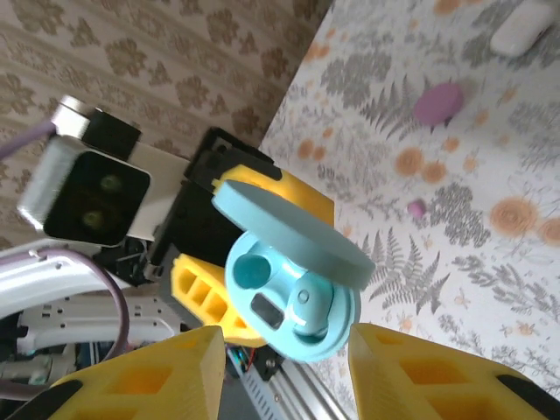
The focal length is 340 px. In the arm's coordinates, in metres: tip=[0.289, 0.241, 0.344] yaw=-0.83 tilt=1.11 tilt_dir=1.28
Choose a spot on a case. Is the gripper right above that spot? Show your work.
Case: at (293, 298)
Going straight down, the gripper lands at: (553, 356)
Offset right in the picture ≈ -0.013 m
Offset up in the picture ≈ 0.015 m
Picture right, in the arm's axes = (cos(yaw), sin(yaw)) = (cos(-0.83), sin(-0.83)) = (0.675, -0.738)
Picture up, in the arm's axes = (-sin(yaw), cos(yaw)) = (0.738, 0.675)
Move = offset right * picture right + offset up * picture up = -0.013 * (0.675, -0.738) + 0.015 * (0.738, 0.675) = (0.002, 0.020) m
New position = tip + move = (0.289, 0.241) + (0.002, 0.020) = (0.291, 0.261) m
Length of the move = sqrt(0.002^2 + 0.020^2) = 0.02010 m
Lined up (within 0.02 m)? 0.02010 >= 0.02, so no
